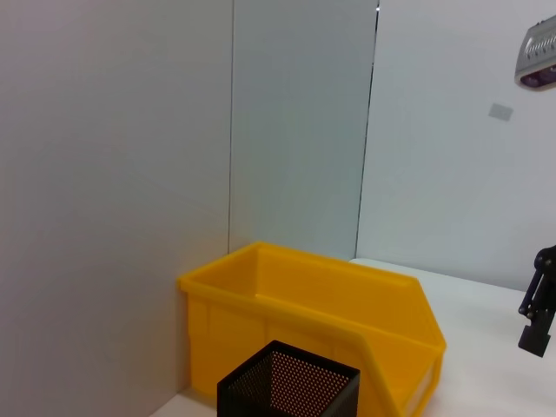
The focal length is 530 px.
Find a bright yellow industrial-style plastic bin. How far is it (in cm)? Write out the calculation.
Position in the image: (363, 317)
Endpoints: (188, 313), (445, 348)
Apparent size = sqrt((445 - 188)^2 + (348 - 313)^2) = 259 px
Real size ≈ 24.2 cm
Depth = focal length * real size / apparent size = 530 * 24.2 / 259 = 49.5 cm
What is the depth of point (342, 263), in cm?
54.5
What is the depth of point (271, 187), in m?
0.61
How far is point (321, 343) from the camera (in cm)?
41.7
